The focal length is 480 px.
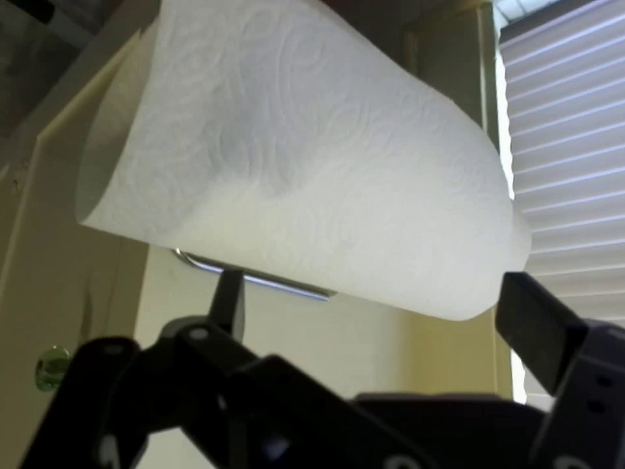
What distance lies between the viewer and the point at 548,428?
0.079 metres

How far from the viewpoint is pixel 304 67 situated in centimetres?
22.0

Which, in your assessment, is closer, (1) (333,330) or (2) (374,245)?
(2) (374,245)

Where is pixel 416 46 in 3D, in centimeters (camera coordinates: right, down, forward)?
(13.3, -24.3, 62.9)

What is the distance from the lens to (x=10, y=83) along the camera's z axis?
2.565ft

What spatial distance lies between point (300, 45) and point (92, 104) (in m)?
0.386

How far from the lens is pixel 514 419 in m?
0.093

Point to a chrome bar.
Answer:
(277, 281)

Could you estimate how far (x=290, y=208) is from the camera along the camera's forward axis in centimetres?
23.3

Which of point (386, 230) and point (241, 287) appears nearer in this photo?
point (241, 287)

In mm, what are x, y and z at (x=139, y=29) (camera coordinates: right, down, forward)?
(-162, -192, 439)

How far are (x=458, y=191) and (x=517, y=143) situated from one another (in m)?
0.246

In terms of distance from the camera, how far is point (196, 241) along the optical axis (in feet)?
0.720

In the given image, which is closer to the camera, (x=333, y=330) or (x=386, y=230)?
(x=386, y=230)

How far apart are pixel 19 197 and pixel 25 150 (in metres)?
0.088

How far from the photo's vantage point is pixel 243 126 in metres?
0.206

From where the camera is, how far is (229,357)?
0.104m

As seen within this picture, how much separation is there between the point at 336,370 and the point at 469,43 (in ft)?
1.345
